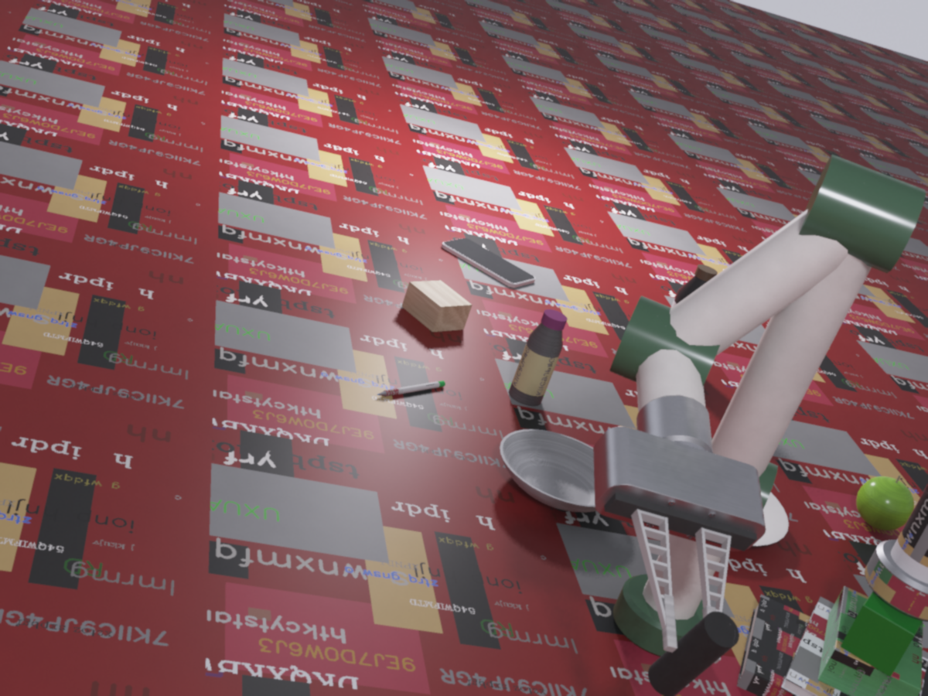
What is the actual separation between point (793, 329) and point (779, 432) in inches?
4.37

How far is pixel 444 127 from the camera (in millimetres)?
2589

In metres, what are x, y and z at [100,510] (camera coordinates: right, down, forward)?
(-0.324, 0.145, 1.135)

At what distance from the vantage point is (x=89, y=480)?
3.838 ft

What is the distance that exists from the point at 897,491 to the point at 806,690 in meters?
0.457

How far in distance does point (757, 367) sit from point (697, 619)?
0.918 feet

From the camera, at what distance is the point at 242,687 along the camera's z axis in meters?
0.995

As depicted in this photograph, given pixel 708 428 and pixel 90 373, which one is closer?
pixel 708 428

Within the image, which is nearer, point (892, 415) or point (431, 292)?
point (431, 292)

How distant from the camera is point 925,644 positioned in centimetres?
137.1

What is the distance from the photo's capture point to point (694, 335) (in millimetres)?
1025

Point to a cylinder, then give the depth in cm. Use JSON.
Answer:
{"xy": [694, 653], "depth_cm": 85.3}

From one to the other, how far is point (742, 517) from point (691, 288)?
88.8 centimetres

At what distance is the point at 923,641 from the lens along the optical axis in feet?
4.513

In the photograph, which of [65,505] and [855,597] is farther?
[855,597]

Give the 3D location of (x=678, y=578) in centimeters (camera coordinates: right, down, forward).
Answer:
(19.9, 21.3, 118.4)

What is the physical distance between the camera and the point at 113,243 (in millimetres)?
1630

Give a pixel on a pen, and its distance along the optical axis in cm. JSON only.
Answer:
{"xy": [412, 388], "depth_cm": 151.6}

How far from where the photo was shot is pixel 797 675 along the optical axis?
118.7cm
